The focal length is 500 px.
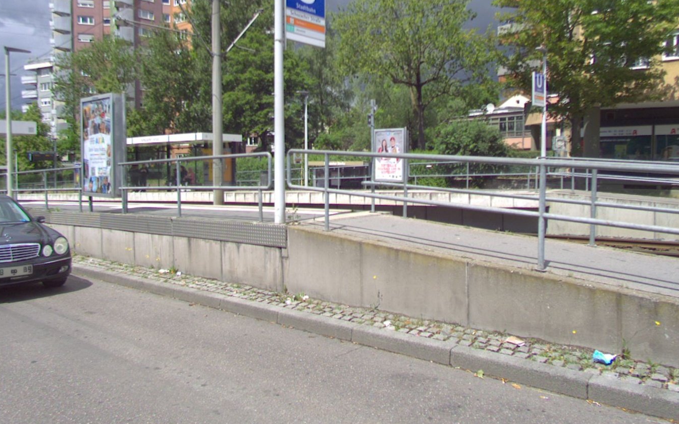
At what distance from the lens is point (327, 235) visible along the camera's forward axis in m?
5.63

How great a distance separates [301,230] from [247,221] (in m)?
1.39

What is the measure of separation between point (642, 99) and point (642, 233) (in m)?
10.7

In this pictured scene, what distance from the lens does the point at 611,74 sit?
20.0 meters

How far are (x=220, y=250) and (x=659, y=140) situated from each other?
2625 centimetres

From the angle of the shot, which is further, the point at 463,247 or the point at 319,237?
the point at 319,237

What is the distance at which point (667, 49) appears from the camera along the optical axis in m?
18.9

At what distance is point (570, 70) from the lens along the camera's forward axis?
19983mm

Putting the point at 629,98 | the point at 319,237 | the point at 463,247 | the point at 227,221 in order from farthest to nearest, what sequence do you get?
the point at 629,98 > the point at 227,221 > the point at 319,237 > the point at 463,247

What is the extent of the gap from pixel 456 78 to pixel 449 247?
102 ft

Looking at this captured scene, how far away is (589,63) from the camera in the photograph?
20081 millimetres

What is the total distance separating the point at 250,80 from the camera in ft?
144

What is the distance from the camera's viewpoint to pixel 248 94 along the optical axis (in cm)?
4443

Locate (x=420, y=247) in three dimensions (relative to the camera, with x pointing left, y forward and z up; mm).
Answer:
(-788, 5021, -337)

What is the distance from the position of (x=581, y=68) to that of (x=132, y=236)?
2066 cm

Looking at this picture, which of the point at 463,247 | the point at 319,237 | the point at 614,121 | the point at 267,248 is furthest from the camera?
the point at 614,121

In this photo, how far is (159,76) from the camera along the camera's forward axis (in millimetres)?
47464

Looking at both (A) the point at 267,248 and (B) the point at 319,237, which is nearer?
(B) the point at 319,237

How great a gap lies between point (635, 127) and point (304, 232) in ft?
84.6

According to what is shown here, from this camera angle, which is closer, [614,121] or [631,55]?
[631,55]

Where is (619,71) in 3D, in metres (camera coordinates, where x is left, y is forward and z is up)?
(-10.76, 19.55, 5.28)

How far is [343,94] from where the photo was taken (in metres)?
59.9

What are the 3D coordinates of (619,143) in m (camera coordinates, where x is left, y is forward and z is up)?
(-14.65, 26.84, 3.53)
